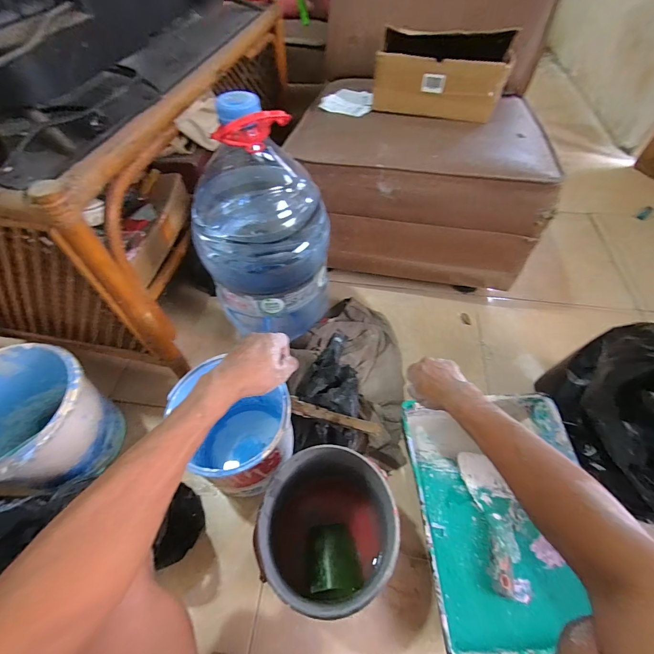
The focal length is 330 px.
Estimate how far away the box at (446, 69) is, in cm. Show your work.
Edges: (374, 72), (511, 72)
Physical size ≈ 29.8 cm
Size in the image = 511 - 374 = 137 px
Depth = focal length × physical size / size in the image = 330 × 29.8 / 137 = 71.8 cm
